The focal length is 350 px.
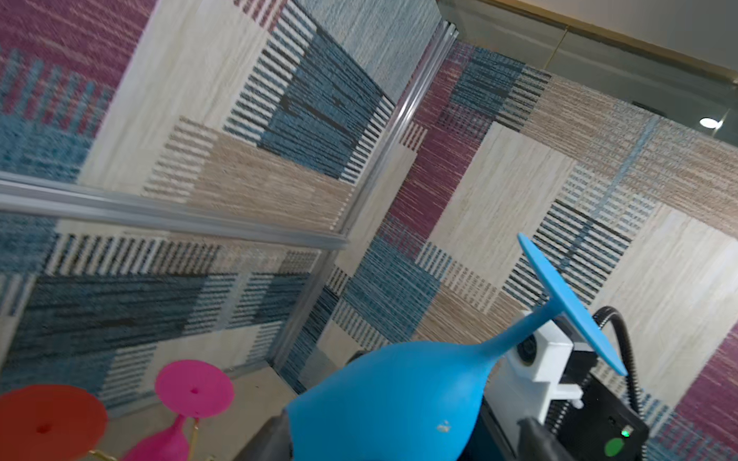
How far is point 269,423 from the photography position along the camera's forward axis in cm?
9.1

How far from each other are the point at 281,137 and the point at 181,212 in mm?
213

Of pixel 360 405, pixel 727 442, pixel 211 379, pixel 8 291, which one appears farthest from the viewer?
pixel 727 442

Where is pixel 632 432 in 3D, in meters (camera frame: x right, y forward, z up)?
(0.195, 0.241, -0.140)

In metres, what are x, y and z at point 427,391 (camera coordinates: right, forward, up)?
(0.029, 0.172, -0.074)

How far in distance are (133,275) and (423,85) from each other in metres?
0.704

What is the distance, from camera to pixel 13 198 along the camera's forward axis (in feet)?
1.308

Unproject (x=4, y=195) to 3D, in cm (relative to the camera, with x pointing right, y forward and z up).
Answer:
(-36.3, 39.3, 3.2)

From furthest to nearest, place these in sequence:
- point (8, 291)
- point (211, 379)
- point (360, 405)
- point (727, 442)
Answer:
point (727, 442), point (8, 291), point (211, 379), point (360, 405)

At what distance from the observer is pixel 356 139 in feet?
2.699

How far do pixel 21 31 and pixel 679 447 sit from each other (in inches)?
41.72

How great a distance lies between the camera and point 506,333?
174 mm

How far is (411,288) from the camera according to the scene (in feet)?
2.817

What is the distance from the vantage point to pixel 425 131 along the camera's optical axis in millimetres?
876

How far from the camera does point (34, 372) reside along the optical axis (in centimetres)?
56.5

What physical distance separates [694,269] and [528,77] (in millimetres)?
483

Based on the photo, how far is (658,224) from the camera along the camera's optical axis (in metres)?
0.613

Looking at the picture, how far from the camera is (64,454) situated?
0.274 meters

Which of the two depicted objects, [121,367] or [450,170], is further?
[450,170]

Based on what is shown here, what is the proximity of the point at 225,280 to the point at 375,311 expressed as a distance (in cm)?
35.4

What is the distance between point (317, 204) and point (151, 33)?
449 mm

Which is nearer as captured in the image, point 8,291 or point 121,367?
point 8,291

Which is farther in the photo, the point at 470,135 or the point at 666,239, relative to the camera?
the point at 470,135
